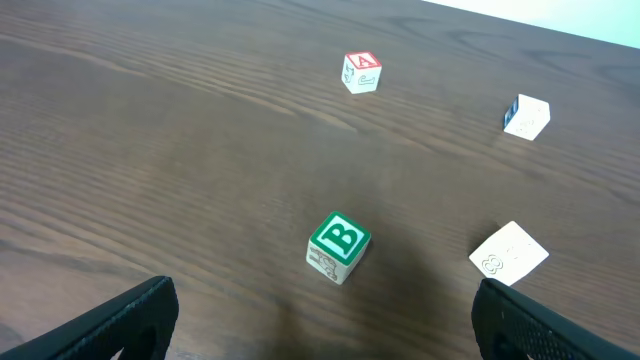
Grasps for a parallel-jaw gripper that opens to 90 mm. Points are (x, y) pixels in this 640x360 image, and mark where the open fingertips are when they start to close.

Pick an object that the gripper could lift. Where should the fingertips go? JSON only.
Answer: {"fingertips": [[334, 67], [385, 94]]}

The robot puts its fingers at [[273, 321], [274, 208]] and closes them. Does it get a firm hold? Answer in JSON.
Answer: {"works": false, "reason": "misses"}

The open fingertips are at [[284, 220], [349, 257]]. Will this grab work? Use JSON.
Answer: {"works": false, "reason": "finger_hits_object"}

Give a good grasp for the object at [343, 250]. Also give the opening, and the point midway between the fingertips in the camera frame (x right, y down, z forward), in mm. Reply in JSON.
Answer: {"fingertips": [[305, 231], [368, 277]], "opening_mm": 53, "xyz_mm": [9, 50, 222]}

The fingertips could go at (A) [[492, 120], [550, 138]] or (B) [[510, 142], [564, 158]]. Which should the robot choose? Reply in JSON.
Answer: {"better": "A", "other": "misses"}

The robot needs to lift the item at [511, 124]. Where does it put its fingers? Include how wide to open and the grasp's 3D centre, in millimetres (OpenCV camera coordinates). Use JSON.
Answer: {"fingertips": [[495, 115], [545, 131]], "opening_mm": 52, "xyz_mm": [206, -59, 336]}

